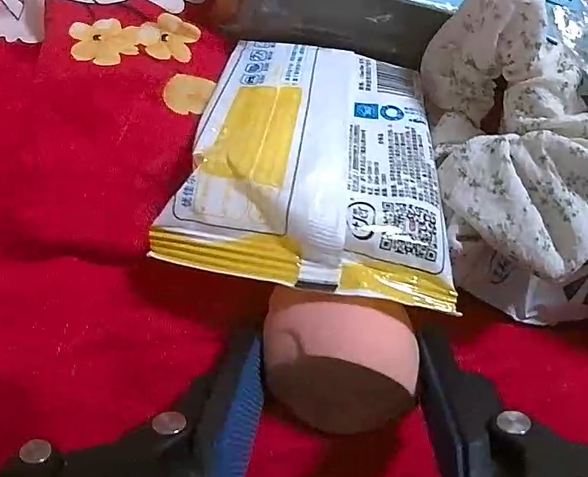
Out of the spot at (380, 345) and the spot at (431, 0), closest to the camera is the spot at (380, 345).
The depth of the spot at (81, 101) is 14 cm.
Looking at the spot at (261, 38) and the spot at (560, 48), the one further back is the spot at (261, 38).
